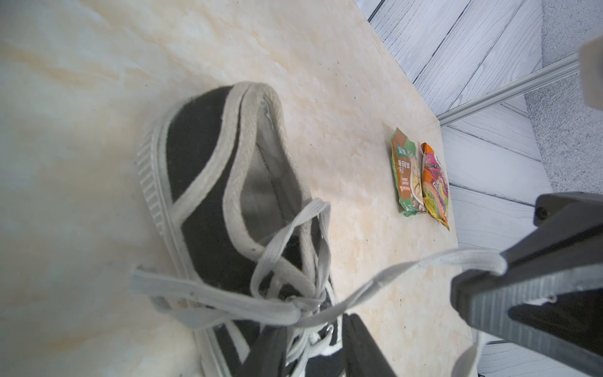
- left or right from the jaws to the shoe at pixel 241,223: Left
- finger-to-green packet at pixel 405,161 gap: 36.0 cm
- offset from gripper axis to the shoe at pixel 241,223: 2.9 cm left and 3.8 cm up
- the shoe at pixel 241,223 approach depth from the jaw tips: 1.6 cm
